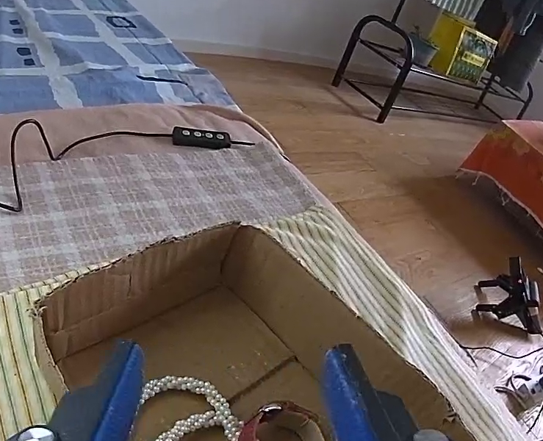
In the real scene, pixel <486, 73> and pixel <135, 62> are separated by 204.1 centimetres, point to point.
The estimated depth of pixel <126, 109> from the camera is 51.7 centimetres.
The image puts pixel <536, 203> at a depth of 137.5 centimetres.
From where the picture was taken, pixel <239, 397> is about 27.3 centimetres away.
The distance of pixel <142, 195> from pixel <239, 397> is about 21.3 centimetres.
Along the camera's viewing axis, pixel <486, 73> is 212.0 centimetres out.
The distance of pixel <336, 331> from pixel <536, 203> is about 139.9 centimetres.
